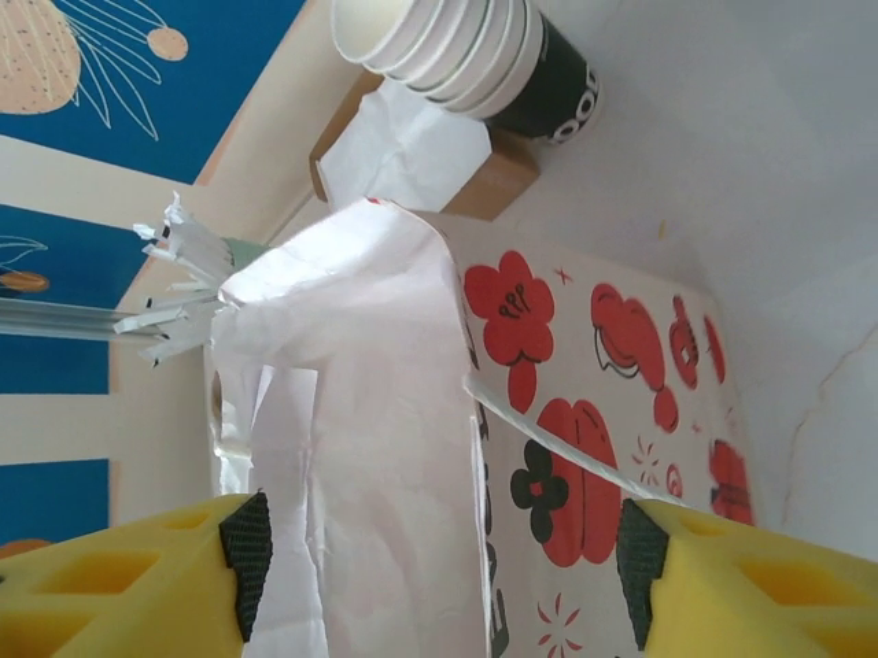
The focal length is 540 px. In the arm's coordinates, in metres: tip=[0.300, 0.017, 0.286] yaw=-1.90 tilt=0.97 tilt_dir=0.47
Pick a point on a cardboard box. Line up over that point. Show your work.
Cardboard box: at (511, 170)
Where the gripper would land: (824, 448)
Gap right in the image: about -0.182 m
Gap up in the image: about 0.205 m
Image right, in the arm's axes = (cos(yaw), sin(yaw)) = (cos(-1.90), sin(-1.90)) = (-0.323, -0.946)
Image up, in the arm's axes = (-sin(yaw), cos(yaw)) = (0.946, -0.323)
Move = gap right * image right + gap up * image up = -0.182 * (-0.323, -0.946) + 0.205 * (0.946, -0.323) = (0.253, 0.106) m
Goal = tip + move = (0.300, 0.017) + (0.253, 0.106) = (0.553, 0.123) m
Distance to move = sqrt(0.253^2 + 0.106^2) = 0.274 m
Lined up to begin with (within 0.02 m)? 0.274 >= 0.02, so no
